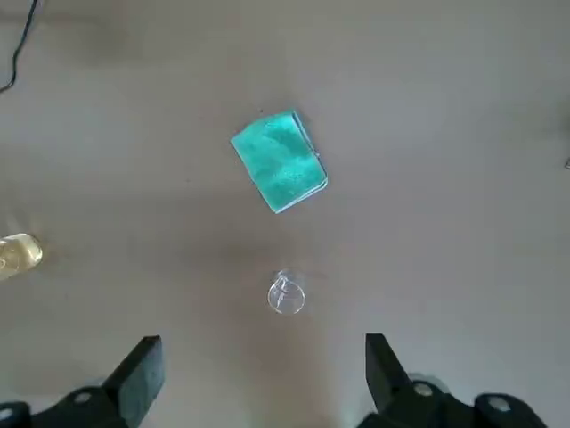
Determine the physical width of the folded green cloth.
4.6 in.

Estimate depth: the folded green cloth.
22.5 in.

